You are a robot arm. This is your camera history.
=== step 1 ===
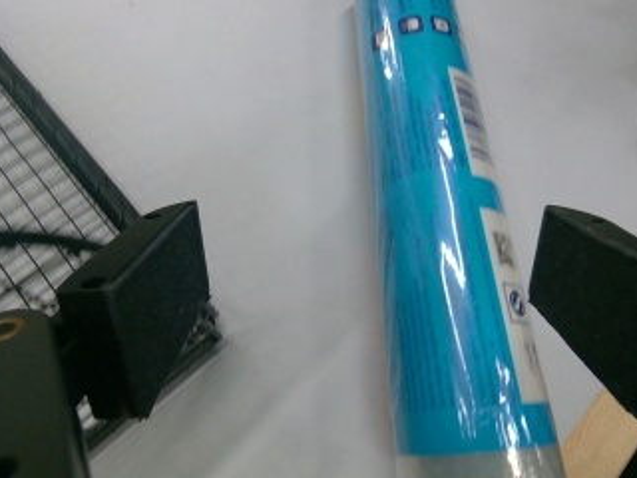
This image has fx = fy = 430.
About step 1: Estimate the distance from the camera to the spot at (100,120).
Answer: From where the picture was taken, the spot at (100,120) is about 26.6 cm away.
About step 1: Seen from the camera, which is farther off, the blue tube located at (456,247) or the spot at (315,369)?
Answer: Out of the blue tube located at (456,247) and the spot at (315,369), the one further from the camera is the spot at (315,369).
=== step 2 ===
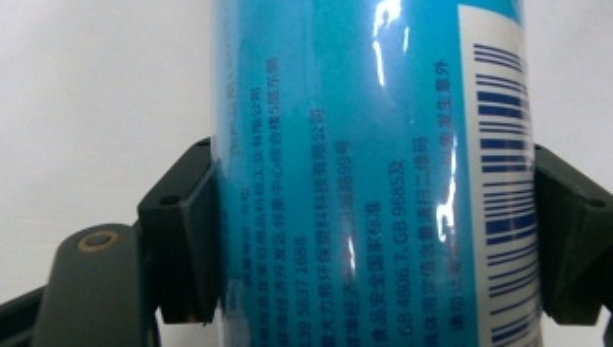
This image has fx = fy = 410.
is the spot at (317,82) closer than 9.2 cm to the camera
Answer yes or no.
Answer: yes
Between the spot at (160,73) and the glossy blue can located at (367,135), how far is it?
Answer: The 3D distance between the glossy blue can located at (367,135) and the spot at (160,73) comes to 10.7 cm.
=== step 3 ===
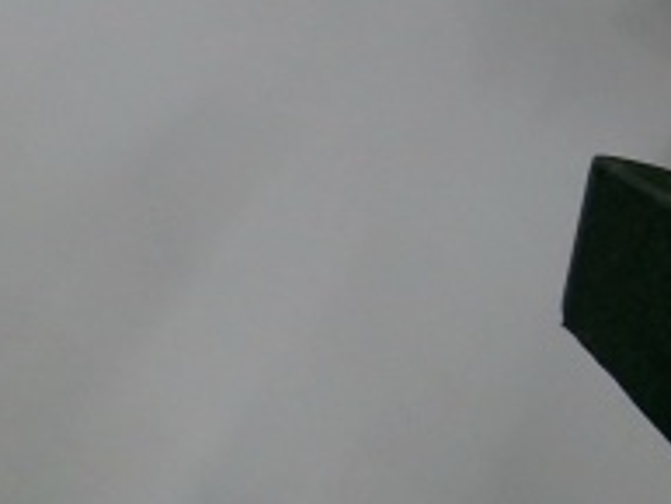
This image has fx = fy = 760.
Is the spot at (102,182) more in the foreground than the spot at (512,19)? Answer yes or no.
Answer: yes
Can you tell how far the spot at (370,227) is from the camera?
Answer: The scene depth at the spot at (370,227) is 26.6 cm.
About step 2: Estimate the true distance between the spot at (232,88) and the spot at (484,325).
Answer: The segment joining the spot at (232,88) and the spot at (484,325) has a length of 6.2 cm.
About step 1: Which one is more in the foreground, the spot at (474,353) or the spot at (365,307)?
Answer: Of the spot at (474,353) and the spot at (365,307), the camera is closer to the spot at (474,353).
